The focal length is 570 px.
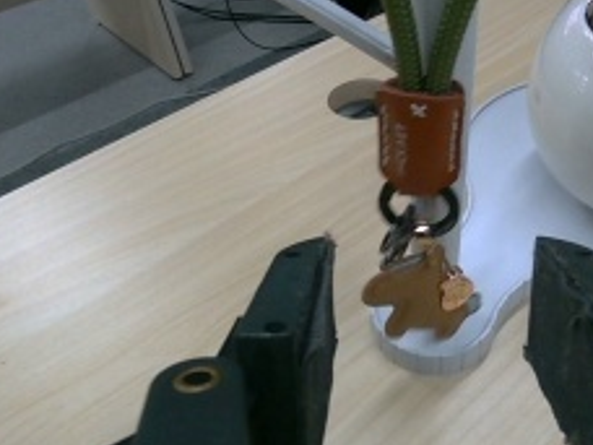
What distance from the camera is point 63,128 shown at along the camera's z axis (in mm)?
1671

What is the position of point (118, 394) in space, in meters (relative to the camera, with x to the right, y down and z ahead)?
(-0.077, 0.076, 0.263)

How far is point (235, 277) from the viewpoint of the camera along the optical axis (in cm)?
30.0

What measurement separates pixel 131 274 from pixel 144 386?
71 millimetres

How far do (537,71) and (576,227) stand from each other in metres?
0.080

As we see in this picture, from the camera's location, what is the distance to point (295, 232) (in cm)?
31.6

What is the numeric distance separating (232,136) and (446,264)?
0.696ft

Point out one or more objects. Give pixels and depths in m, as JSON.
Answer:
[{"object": "brown charm", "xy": [412, 295], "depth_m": 0.215}, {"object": "orange tag", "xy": [420, 147], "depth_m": 0.163}]

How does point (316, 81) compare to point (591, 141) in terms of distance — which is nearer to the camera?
point (591, 141)

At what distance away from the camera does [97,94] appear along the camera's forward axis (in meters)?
1.771

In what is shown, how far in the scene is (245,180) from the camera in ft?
1.164

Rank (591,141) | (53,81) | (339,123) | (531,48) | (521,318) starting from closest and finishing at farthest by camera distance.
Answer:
(591,141) → (521,318) → (339,123) → (531,48) → (53,81)

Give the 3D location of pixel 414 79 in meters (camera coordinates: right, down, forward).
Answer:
(0.034, -0.040, 0.157)

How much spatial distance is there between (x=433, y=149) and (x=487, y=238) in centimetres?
12.5

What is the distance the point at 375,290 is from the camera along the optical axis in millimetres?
211

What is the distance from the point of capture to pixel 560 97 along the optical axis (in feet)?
0.762

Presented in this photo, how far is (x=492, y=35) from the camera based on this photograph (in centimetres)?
43.7

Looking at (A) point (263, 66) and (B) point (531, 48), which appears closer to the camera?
(B) point (531, 48)
